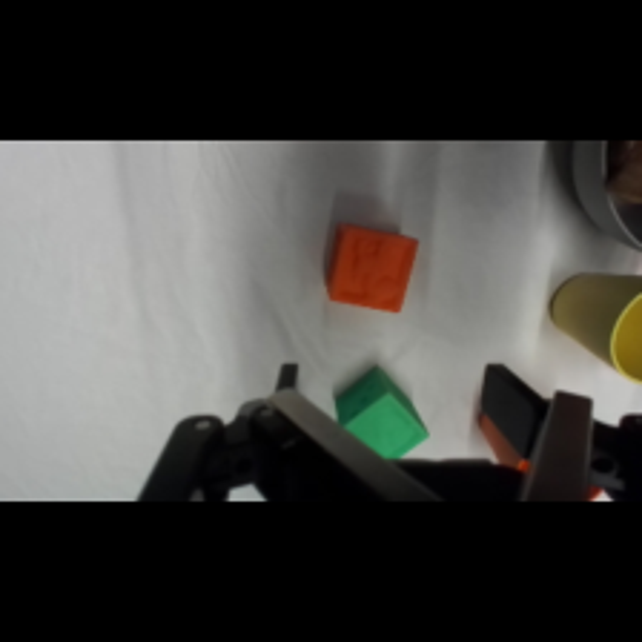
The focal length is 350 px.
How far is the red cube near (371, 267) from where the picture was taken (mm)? 256 millimeters
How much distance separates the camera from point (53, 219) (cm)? 28.2 centimeters
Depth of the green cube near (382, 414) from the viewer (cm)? 28.9 centimeters
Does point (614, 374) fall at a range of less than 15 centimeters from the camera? no
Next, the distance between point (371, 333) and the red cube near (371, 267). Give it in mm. 84 millimeters
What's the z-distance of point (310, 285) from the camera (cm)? 30.7 centimeters
